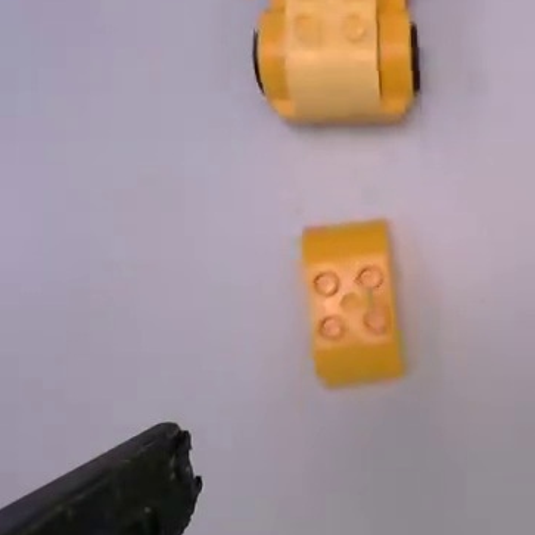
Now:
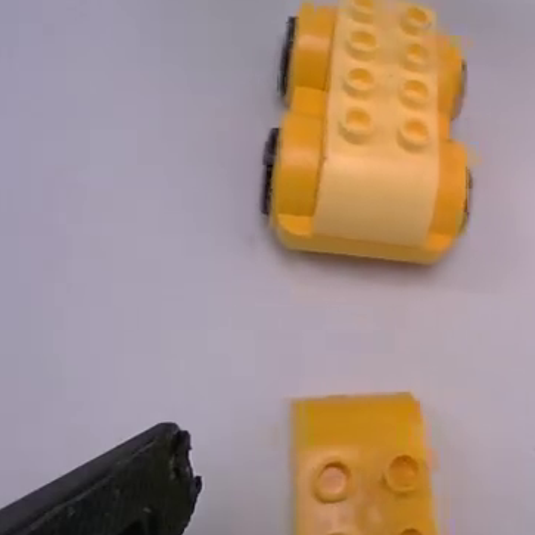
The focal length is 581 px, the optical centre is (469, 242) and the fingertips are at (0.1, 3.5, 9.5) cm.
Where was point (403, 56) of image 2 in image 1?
out of view
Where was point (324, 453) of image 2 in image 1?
[320, 266]
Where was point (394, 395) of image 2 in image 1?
[370, 223]
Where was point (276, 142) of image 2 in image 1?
[257, 41]
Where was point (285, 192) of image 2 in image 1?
[268, 82]
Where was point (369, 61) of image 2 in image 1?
out of view
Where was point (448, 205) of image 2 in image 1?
[396, 71]
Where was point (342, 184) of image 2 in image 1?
[303, 76]
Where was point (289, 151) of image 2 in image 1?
[266, 48]
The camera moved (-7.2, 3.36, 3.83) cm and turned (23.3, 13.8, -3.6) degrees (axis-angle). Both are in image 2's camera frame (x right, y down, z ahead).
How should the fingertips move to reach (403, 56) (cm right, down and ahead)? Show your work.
In image 1: out of view, so can't triangulate
Depth by eye ≈ 17.4 cm
Right of the camera = (x - centre x) · depth / focal length = (403 - 469) · 17.4 / 581 = -2.0 cm
Down from the camera = (y - centre y) · depth / focal length = (56 - 242) · 17.4 / 581 = -5.6 cm
Offset = (right, down, depth) - fingertips = (-2.0, -5.6, 17.4) - (0.1, 3.5, 9.5) = (-2.1, -9.1, 7.9) cm
Between the fingers? no
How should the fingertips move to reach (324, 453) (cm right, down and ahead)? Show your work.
In image 1: (320, 266)
Lens distortion: small
Without the rotation = (320, 266) rotated by (-23.3, -13.8, 3.6) degrees = (118, 522)
Disparity in x = 118 - 324 = -206 px
Pixels from centre = 118 - 469 = -351 px
Depth = (focal length · move right - pixels from centre · move ahead) / disparity = (581 · (-7.2) - (-351) · 3.83) / (-206) = (-4183.2 - (-1344.33)) / (-206) = -2838.87 / (-206) = 13.8 cm
Right of the camera = (x - centre x) · depth / focal length = (324 - 469) · 13.8 / 581 = -3.4 cm
Down from the camera = (y - centre y) · depth / focal length = (453 - 242) · 13.8 / 581 = 5.0 cm
Offset = (right, down, depth) - fingertips = (-3.4, 5.0, 13.8) - (0.1, 3.5, 9.5) = (-3.5, 1.5, 4.3) cm
Between the fingers? no
